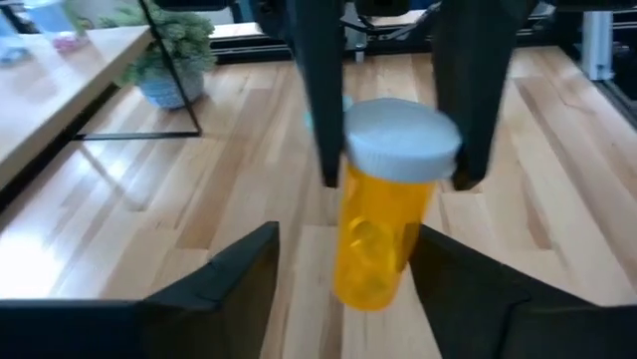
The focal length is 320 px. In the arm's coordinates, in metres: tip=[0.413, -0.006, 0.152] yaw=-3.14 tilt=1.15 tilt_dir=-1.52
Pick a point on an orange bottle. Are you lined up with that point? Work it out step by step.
Orange bottle: pixel (383, 224)
Spot straight below the gripper: (350, 238)
Gap right in the image ~ 0.009 m
Gap up in the image ~ -0.011 m (measured in the arm's xy plane; from this camera angle, the point appears above the landing spot)
Image right, in the arm's axes = (cos(yaw), sin(yaw)) = (cos(-3.14), sin(-3.14)) = (-1.000, -0.002)
Image up, in the arm's axes = (-sin(yaw), cos(yaw)) = (0.002, -1.000)
Move = gap right * image right + gap up * image up = 0.009 * (-1.000, -0.002) + (-0.011) * (0.002, -1.000) = (-0.009, 0.011) m
New position = tip + move = (0.413, -0.006) + (-0.009, 0.011) = (0.404, 0.005) m
Length of the move = sqrt((-0.009)**2 + 0.011**2) = 0.014 m
Lined up (within 0.02 m)? 0.014 < 0.02, so yes
